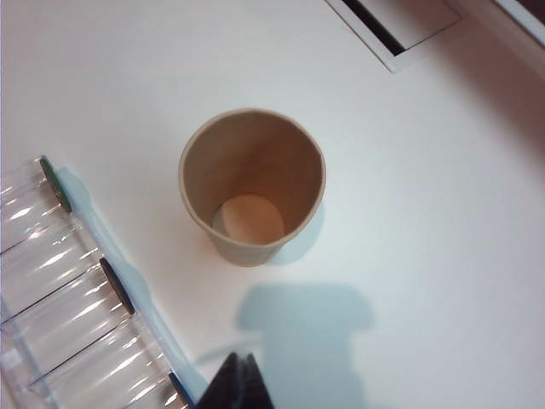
Locate the tan paper cup with one point.
(253,185)
